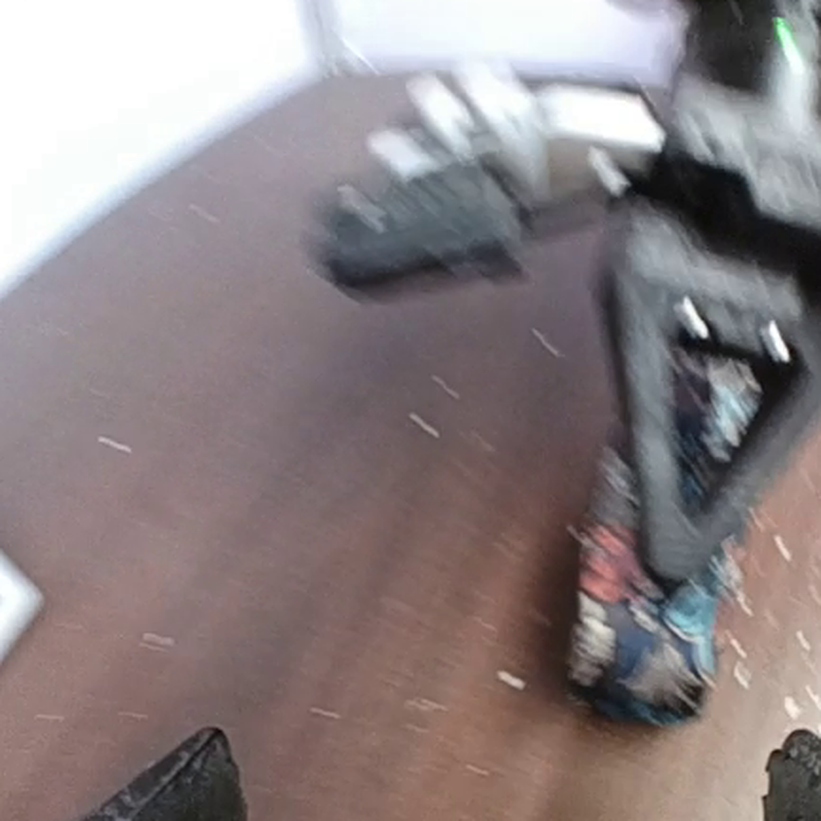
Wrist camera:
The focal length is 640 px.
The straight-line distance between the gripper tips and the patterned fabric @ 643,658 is 6.8 cm.
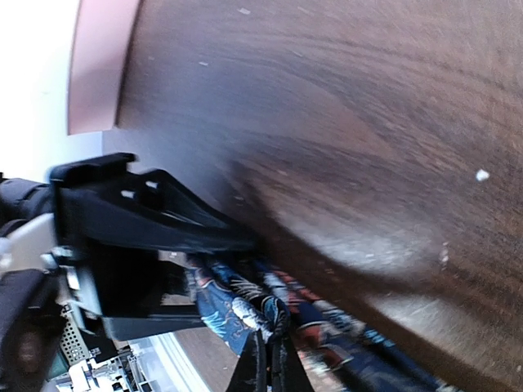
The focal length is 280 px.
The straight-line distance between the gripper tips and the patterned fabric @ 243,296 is 2.1 cm.
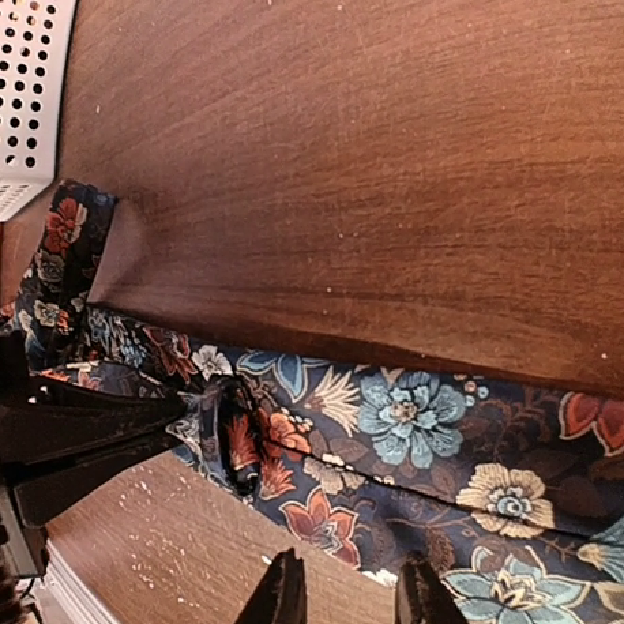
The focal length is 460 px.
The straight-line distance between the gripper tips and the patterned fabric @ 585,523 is 5.6 cm.
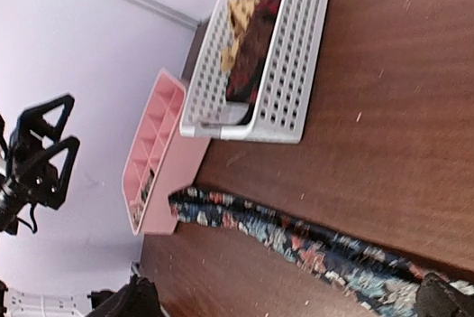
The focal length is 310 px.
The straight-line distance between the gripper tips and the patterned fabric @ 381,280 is 17.8 cm.
